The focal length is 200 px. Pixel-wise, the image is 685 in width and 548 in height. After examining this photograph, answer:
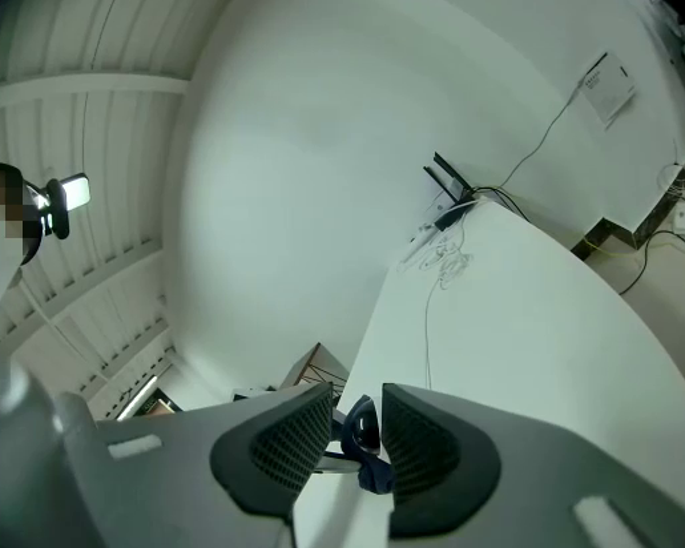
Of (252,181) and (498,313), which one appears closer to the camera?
(498,313)

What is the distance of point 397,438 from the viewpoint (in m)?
0.077

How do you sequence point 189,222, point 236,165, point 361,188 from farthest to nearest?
point 189,222 → point 236,165 → point 361,188

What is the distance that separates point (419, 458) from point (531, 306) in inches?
10.15

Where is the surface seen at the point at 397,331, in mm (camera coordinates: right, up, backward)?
(143, -153, -504)

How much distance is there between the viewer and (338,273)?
124.5 cm

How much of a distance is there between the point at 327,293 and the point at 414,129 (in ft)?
3.441

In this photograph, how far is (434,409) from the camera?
6.6cm

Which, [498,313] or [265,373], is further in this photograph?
[265,373]

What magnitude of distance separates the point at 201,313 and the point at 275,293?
127.6cm

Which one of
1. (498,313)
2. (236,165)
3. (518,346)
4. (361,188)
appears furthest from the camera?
(236,165)

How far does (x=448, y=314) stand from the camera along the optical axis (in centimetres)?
35.8

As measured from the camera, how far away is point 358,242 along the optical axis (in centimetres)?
111.3

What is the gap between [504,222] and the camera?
0.376 meters

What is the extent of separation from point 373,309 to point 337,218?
1.984 feet

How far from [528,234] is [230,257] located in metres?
1.711

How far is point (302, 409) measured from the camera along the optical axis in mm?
76

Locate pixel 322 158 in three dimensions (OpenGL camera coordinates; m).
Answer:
(-0.109, 0.588, -0.965)

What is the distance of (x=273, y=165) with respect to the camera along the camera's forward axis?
1059 mm

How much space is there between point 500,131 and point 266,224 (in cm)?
133.8

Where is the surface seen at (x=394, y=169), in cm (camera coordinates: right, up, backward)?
(23.6, 49.5, -87.7)

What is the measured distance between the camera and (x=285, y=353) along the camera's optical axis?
5.980ft

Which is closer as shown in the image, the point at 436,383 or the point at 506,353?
the point at 506,353
